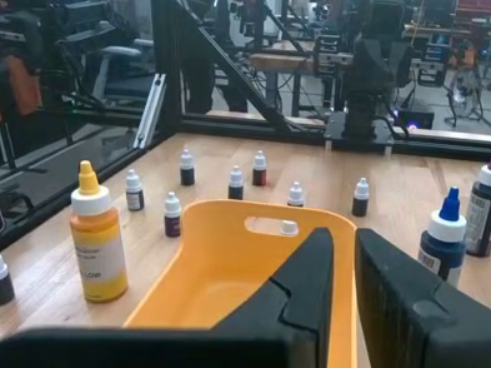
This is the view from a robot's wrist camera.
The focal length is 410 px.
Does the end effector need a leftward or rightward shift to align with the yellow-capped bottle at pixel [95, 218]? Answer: left
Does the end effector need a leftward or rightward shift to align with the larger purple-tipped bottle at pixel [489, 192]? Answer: right
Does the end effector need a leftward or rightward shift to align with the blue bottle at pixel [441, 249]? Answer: right
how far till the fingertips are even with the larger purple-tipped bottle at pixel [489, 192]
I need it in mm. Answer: 288 millimetres
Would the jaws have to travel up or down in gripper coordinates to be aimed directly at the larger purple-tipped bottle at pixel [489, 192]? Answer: down
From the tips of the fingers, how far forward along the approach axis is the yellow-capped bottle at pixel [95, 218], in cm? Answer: 18.6 centimetres
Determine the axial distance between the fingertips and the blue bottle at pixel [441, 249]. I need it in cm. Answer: 17.6 centimetres
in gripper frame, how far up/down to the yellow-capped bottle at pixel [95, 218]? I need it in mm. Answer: 78 millimetres down
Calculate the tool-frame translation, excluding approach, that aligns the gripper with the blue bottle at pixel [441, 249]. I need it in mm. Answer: 92 millimetres right, then 100 millimetres down
